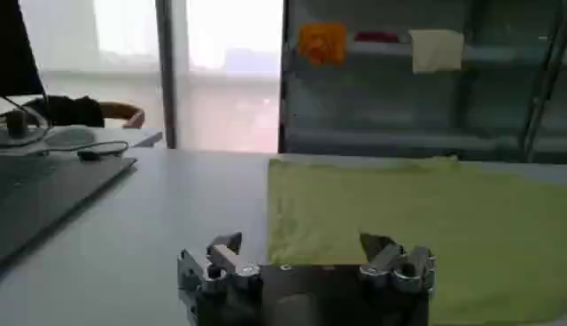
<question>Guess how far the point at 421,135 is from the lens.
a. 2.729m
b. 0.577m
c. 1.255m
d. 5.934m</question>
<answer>c</answer>
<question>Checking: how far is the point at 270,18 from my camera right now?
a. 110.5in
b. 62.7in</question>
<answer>b</answer>
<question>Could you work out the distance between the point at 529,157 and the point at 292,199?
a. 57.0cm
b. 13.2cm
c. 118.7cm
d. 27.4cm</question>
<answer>c</answer>
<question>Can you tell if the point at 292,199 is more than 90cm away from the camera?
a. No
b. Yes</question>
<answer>a</answer>
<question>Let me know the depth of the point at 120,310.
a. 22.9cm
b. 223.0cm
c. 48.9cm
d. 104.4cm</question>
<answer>a</answer>
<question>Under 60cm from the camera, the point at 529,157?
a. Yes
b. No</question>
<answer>b</answer>
